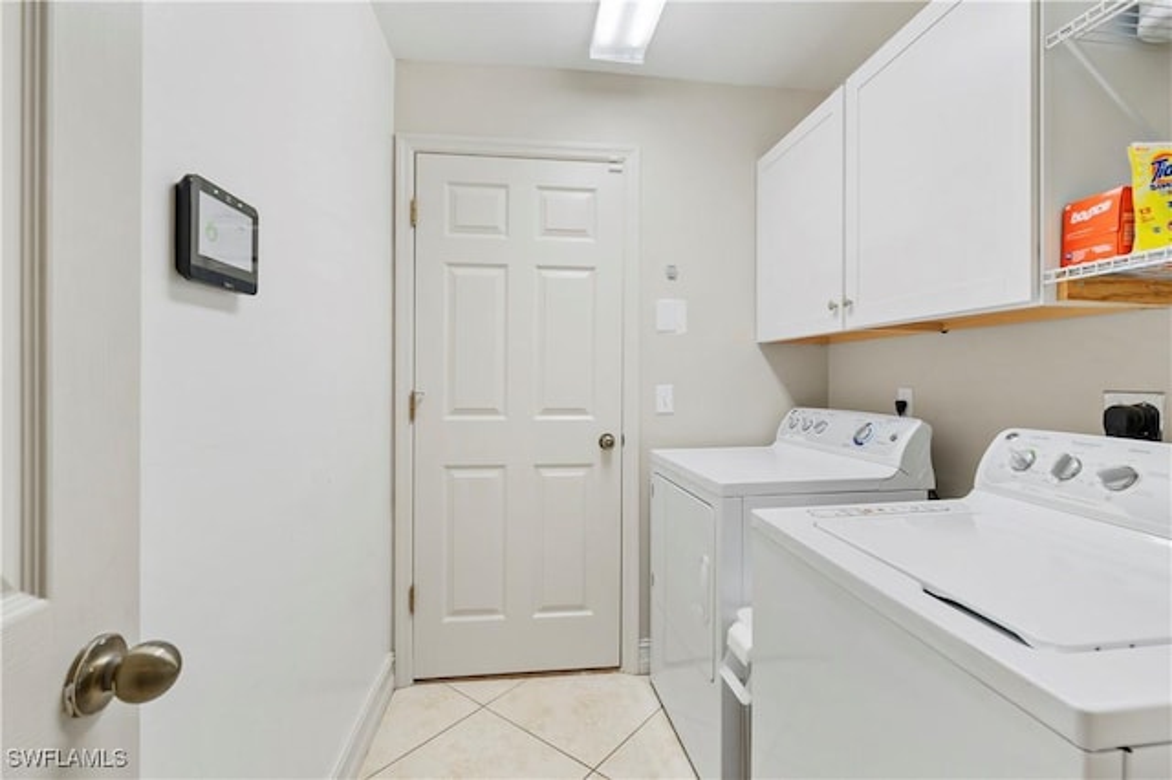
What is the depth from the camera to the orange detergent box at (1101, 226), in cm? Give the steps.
Opposite edges: (1130, 186), (1060, 266)
Actual size across the view ≈ 19.5 cm
Size in the image = √((1130 - 1060)² + (266 - 186)²) = 106 px
Focal length ≈ 550 px
Distance from the camera = focal length · actual size / size in the image = 550 · 19.5 / 106 = 101.2 cm
